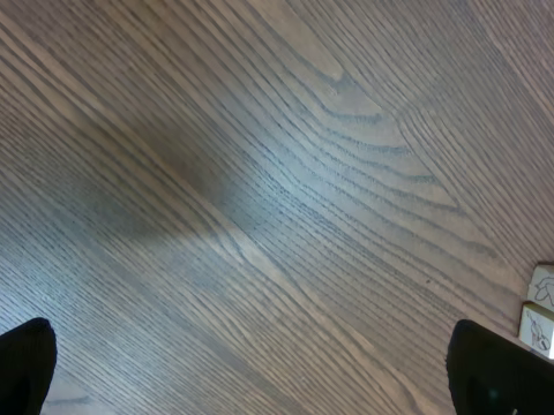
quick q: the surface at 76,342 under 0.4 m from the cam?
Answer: Yes.
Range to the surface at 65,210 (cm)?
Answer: Close to 22.6 cm.
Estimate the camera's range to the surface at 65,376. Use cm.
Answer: Looks like 24.7 cm.
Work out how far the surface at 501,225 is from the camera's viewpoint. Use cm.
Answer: The surface at 501,225 sits about 30.0 cm away.
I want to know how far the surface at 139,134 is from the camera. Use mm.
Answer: Roughly 227 mm from the viewpoint.
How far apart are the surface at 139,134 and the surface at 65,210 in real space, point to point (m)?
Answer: Around 0.068 m, point to point.
